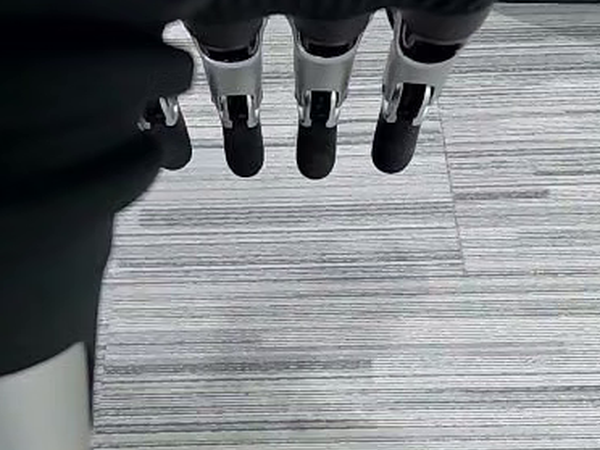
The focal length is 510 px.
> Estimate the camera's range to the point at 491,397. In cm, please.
58.4 cm from the camera.
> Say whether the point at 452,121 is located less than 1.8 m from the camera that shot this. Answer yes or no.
Yes.
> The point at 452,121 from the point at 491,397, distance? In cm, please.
About 38.7 cm apart.
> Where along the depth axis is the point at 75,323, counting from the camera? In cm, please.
About 6.7 cm from the camera.
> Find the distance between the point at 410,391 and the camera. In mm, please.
About 584 mm from the camera.
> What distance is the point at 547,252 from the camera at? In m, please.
It's about 0.671 m away.
